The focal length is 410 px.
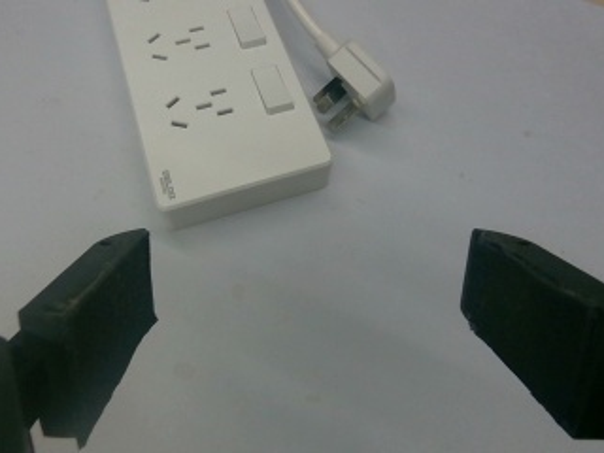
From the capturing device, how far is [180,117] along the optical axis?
0.196 m

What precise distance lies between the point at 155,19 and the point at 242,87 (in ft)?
0.220

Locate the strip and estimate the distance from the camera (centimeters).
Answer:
(210, 104), 20.1 centimeters

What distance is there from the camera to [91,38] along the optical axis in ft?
0.786

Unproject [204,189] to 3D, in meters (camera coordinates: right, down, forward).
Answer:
(-0.045, -0.017, 0.184)

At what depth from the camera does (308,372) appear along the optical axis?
0.184 meters

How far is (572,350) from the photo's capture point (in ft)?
0.235

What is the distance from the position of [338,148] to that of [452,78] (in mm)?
87

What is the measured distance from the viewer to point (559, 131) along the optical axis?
0.806 feet

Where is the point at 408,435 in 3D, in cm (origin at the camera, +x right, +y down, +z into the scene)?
(4.5, 8.9, 17.9)

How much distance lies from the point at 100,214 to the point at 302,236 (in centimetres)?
10.3

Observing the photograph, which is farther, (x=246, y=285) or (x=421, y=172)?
(x=421, y=172)

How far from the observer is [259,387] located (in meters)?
0.179

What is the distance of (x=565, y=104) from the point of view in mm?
253

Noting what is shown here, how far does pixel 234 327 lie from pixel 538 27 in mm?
267

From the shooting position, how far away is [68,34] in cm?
23.9

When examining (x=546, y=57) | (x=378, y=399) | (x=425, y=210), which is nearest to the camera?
(x=378, y=399)

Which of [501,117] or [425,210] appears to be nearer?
[425,210]
